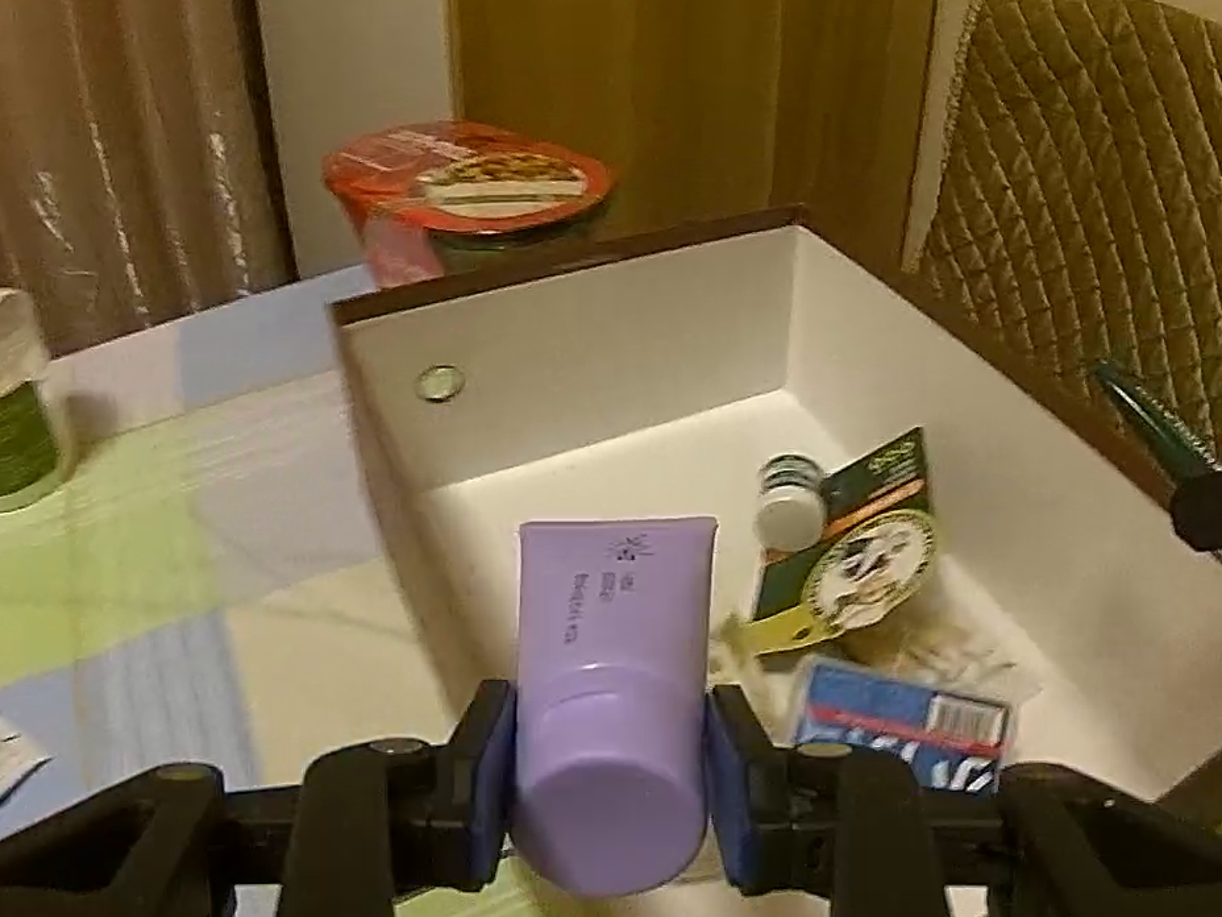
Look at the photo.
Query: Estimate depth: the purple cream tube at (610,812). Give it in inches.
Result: 4.8 in
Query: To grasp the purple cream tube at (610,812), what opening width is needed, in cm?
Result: 2.5 cm
